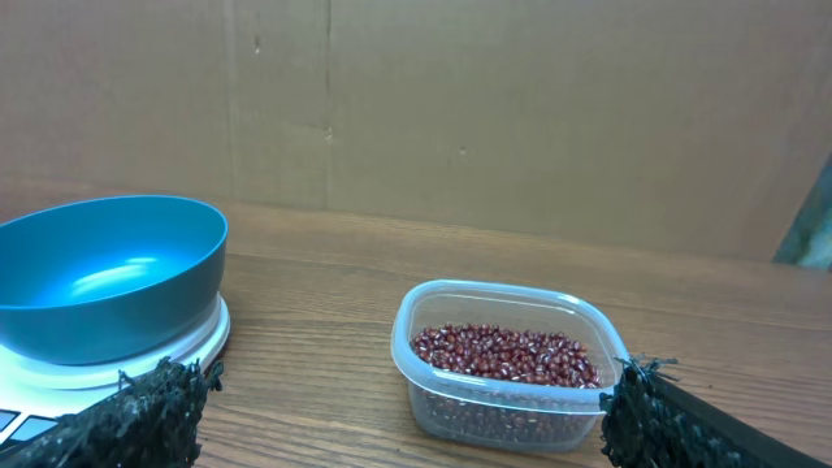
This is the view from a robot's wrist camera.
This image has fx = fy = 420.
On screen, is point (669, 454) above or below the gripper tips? In the picture, point (669, 454) is below the gripper tips.
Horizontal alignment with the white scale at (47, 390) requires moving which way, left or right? Left, I think.
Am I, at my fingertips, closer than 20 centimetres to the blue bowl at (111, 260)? nope
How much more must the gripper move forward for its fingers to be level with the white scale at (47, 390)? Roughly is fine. About 13 centimetres, forward only.
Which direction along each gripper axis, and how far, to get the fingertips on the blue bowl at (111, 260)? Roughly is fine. Shift 27 centimetres left, 11 centimetres down and 26 centimetres forward.
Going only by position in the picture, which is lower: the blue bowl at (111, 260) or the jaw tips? The jaw tips are lower in the picture.
